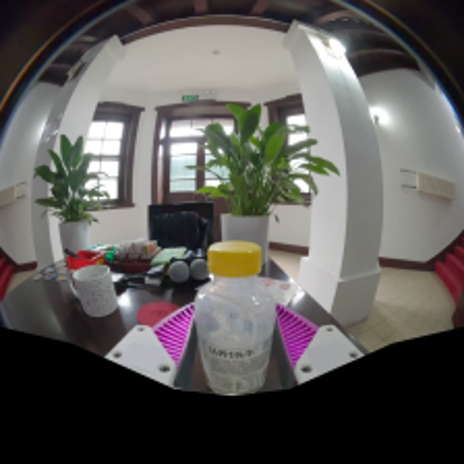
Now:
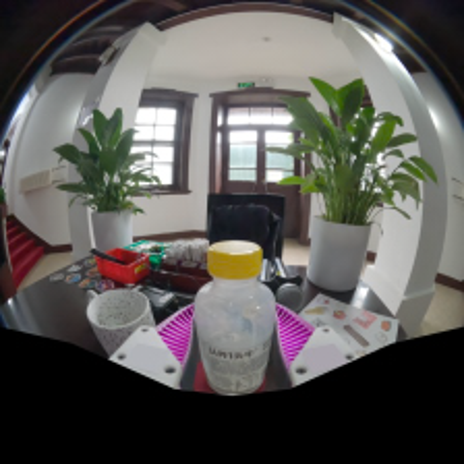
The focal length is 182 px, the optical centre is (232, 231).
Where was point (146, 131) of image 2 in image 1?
[95, 146]
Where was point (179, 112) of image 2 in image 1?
[125, 126]
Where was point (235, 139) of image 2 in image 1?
[176, 152]
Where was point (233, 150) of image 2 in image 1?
[174, 162]
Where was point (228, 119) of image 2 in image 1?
[171, 131]
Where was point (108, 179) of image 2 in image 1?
[71, 194]
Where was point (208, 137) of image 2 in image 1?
[151, 150]
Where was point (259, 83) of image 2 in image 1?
[203, 96]
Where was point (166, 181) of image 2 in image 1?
[113, 195]
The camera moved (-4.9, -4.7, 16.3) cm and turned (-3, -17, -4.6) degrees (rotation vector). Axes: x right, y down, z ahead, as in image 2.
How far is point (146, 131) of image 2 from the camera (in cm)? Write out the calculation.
In image 1: (95, 146)
Lens distortion: too large to triangulate
Depth ~ 269.8 cm
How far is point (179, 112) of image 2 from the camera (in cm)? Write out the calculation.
In image 1: (125, 126)
Lens distortion: too large to triangulate
Depth ~ 297.3 cm
